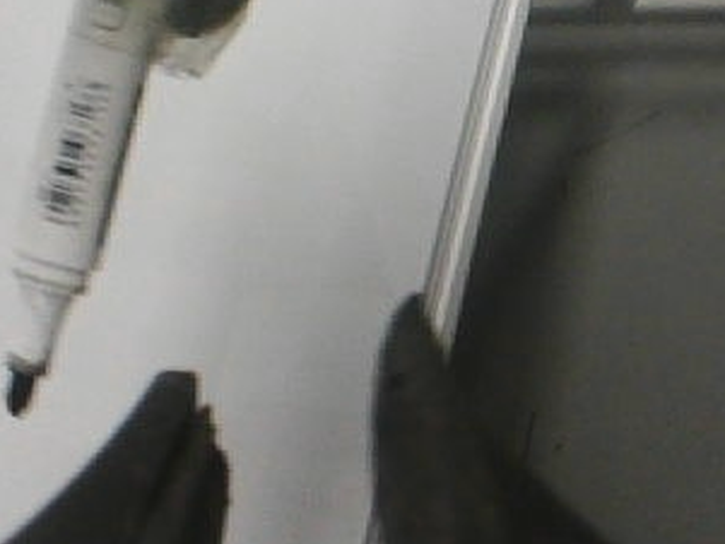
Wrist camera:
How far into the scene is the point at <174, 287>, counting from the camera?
15.7 inches
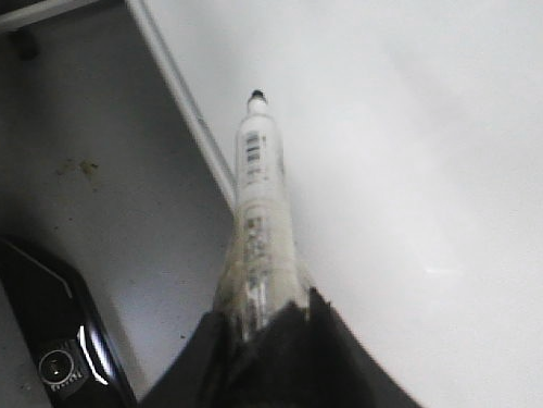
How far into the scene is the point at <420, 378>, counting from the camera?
12.9 inches
